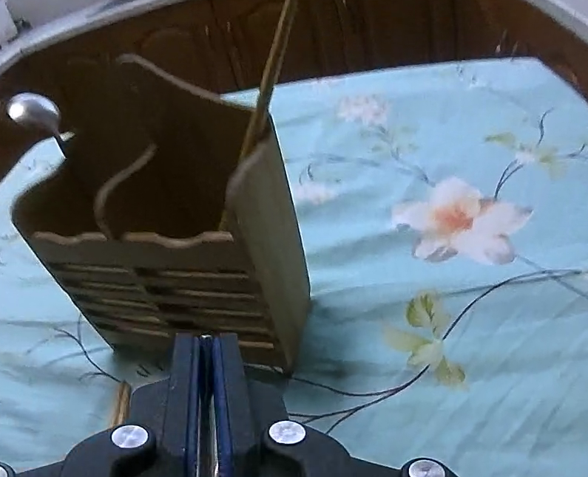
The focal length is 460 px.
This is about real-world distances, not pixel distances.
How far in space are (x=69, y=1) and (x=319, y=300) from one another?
2054mm

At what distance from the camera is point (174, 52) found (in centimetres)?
132.1

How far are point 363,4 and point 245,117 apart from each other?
119.4 cm

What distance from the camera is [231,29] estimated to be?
127.6cm

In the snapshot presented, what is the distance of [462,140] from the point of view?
16.59 inches

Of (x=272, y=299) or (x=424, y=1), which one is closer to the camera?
(x=272, y=299)

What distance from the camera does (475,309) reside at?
28.3 centimetres

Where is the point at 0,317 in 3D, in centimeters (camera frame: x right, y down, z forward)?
(-27.0, 7.7, 35.6)

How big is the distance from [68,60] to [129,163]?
4.483 ft

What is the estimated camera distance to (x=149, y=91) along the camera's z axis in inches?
9.07

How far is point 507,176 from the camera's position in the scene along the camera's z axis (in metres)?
0.371

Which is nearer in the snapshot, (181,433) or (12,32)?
(181,433)

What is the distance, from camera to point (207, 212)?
27.3 cm

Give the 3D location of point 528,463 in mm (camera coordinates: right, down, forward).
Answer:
(134, 119, 203)

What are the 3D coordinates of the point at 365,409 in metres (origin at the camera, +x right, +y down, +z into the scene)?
(0.045, 0.098, 0.250)

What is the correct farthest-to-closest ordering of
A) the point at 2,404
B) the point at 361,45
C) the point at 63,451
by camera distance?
the point at 361,45
the point at 2,404
the point at 63,451

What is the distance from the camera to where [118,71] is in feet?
0.739

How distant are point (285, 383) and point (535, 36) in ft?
2.518

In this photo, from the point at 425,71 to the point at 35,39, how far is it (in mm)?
1435

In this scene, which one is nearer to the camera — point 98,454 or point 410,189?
point 98,454

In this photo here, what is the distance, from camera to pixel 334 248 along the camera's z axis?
348 mm

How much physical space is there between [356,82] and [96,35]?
1.110 meters

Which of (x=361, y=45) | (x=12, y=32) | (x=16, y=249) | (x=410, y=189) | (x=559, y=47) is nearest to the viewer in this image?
(x=410, y=189)
